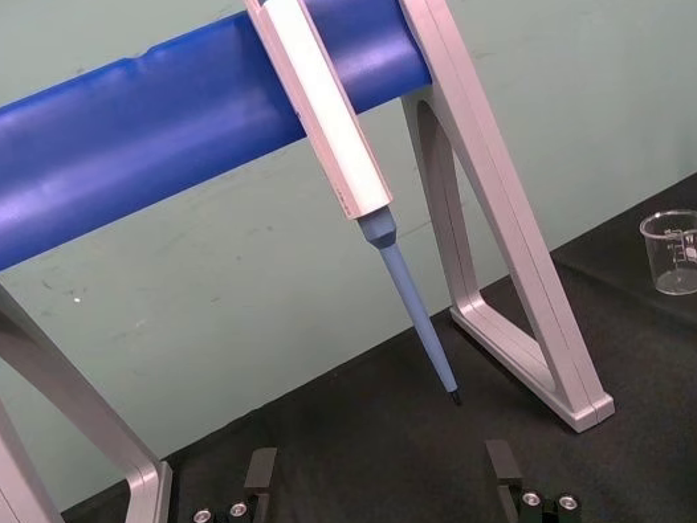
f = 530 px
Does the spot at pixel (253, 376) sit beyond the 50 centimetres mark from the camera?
yes
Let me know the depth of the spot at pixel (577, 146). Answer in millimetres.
about 737 millimetres
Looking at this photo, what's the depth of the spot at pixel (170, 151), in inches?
about 9.8 inches
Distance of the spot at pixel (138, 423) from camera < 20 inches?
no
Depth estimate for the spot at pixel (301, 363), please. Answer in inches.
about 28.0 inches
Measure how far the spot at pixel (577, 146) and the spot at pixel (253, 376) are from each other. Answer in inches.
about 21.8 inches
